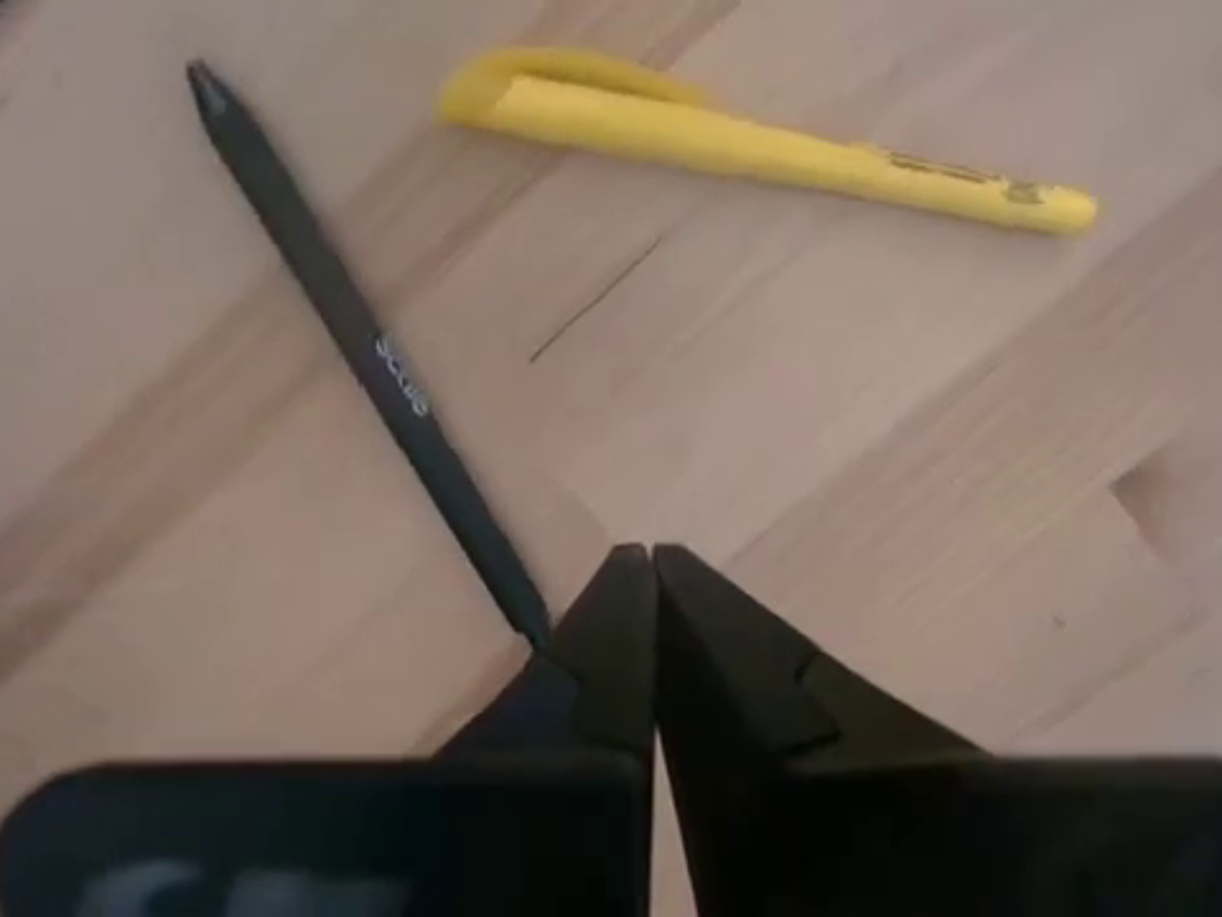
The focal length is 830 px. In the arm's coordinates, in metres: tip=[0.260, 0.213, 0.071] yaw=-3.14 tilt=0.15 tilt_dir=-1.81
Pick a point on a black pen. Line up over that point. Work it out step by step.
Black pen: pixel (362, 345)
Spot straight below the gripper: (607, 492)
Offset right in the picture ≈ -0.046 m
Offset up in the picture ≈ 0.029 m
Picture right, in the arm's axes = (cos(yaw), sin(yaw)) = (cos(-3.14), sin(-3.14)) = (-1.000, -0.002)
Picture up, in the arm's axes = (-sin(yaw), cos(yaw)) = (0.002, -1.000)
Move = offset right × picture right + offset up × picture up = -0.046 × (-1.000, -0.002) + 0.029 × (0.002, -1.000) = (0.046, -0.029) m
New position = tip + move = (0.260, 0.213) + (0.046, -0.029) = (0.306, 0.184) m
Distance to move = √(0.046² + (-0.029)²) = 0.054 m
Lined up before moving (within 0.02 m)? 0.054 ≥ 0.02, so no
